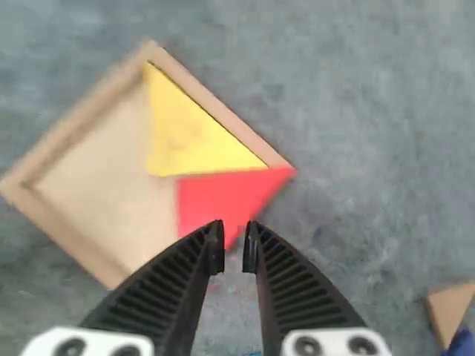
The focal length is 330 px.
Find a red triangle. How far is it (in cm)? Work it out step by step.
Position in the image: (233, 196)
Endpoints: (234, 172), (239, 233)
Size in the image = √((239 - 234)² + (233 - 172)²) = 61 px
Actual size ≈ 3.7 cm
Depth = focal length × actual size / size in the image = 330 × 3.7 / 61 = 20.0 cm
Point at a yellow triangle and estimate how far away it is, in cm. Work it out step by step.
Position in the image: (190, 144)
Endpoints: (153, 174), (208, 113)
Size in the image = √((208 - 153)² + (174 - 113)²) = 82 px
Actual size ≈ 5.0 cm
Depth = focal length × actual size / size in the image = 330 × 5.0 / 82 = 20.1 cm
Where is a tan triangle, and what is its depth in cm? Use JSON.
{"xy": [449, 303], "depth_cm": 20.4}
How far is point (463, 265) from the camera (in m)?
0.214
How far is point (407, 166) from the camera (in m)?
0.216
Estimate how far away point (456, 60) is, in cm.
22.6
